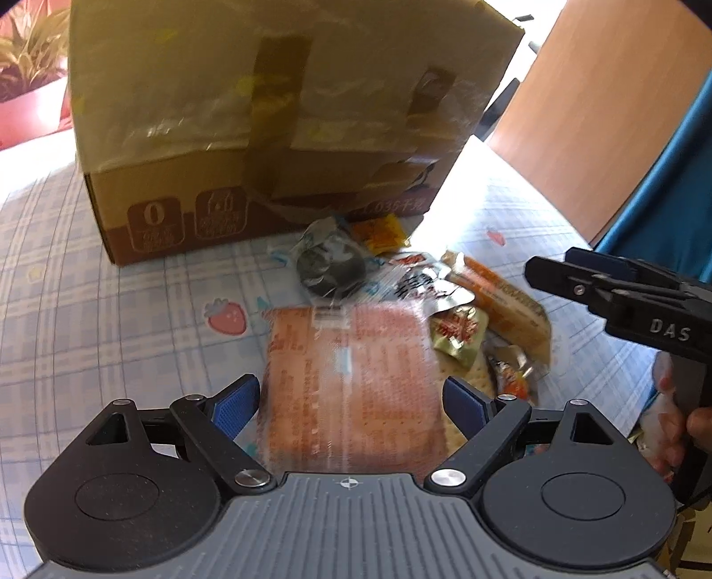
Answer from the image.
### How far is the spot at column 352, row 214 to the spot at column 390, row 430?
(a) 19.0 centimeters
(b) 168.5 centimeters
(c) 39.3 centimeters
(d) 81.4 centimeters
(a)

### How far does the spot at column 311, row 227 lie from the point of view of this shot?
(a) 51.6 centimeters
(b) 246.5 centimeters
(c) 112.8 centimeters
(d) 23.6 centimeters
(d)

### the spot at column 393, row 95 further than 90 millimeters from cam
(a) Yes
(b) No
(a)

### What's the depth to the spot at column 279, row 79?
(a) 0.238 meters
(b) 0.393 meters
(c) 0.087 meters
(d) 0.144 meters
(d)

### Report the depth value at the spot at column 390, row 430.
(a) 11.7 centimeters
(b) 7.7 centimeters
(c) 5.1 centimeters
(a)

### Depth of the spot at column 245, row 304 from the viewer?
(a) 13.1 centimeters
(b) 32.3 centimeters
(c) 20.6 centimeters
(c)

